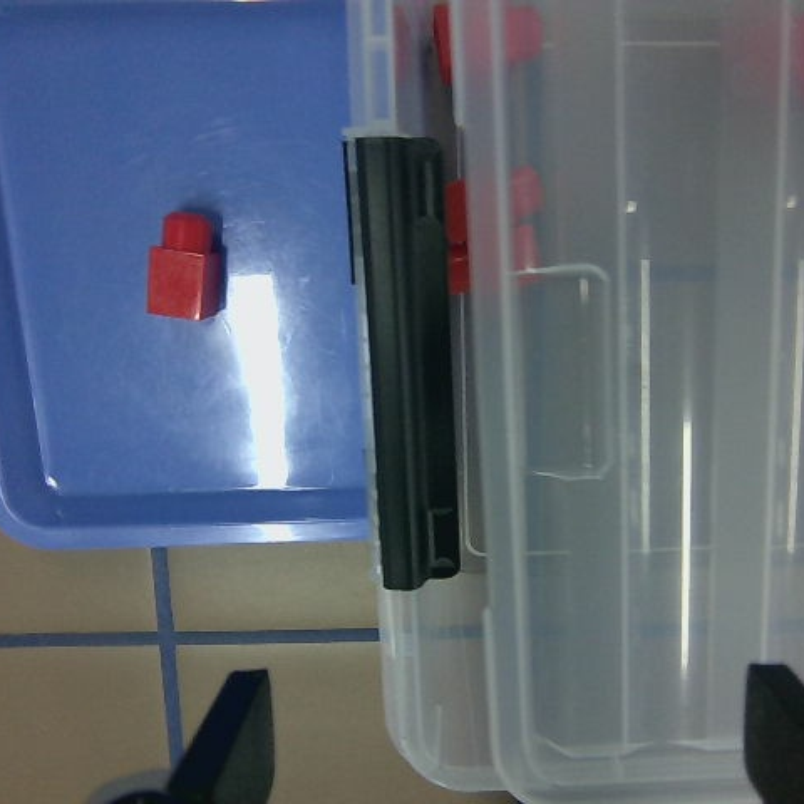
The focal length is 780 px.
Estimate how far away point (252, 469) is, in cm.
49.0
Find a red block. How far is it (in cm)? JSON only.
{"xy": [183, 267], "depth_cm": 43.1}
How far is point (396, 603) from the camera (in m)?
0.323
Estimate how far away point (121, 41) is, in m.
0.431
